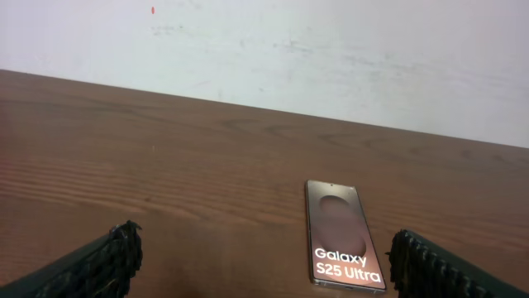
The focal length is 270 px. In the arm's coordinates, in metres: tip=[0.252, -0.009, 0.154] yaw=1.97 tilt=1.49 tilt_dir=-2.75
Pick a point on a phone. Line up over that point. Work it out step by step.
Phone: at (344, 260)
Where the gripper would land: below the image
Gap right in the image ≈ 0.116 m
Gap up in the image ≈ 0.128 m
Image right, in the arm's axes = (cos(yaw), sin(yaw)) = (cos(1.97), sin(1.97)) = (-0.389, 0.921)
Image up, in the arm's axes = (-sin(yaw), cos(yaw)) = (-0.921, -0.389)
Move = gap right · image right + gap up · image up = 0.116 · (-0.389, 0.921) + 0.128 · (-0.921, -0.389) = (-0.163, 0.057) m
Goal = tip + move = (0.252, -0.009) + (-0.163, 0.057) = (0.089, 0.048) m
Length of the move = √((-0.163)² + 0.057²) = 0.173 m
Lined up before the move (within 0.02 m)? 0.173 ≥ 0.02, so no
